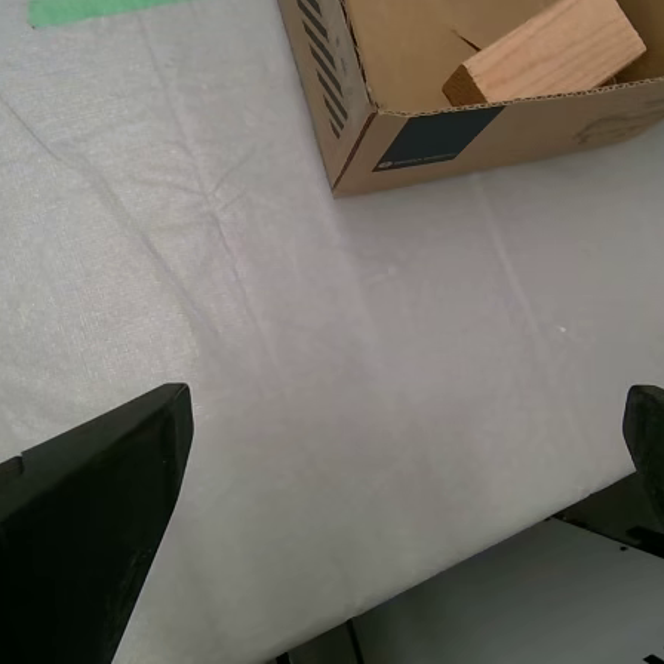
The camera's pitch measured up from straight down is 13 degrees.
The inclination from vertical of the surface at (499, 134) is 0 degrees.
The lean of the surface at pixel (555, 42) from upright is 86 degrees.
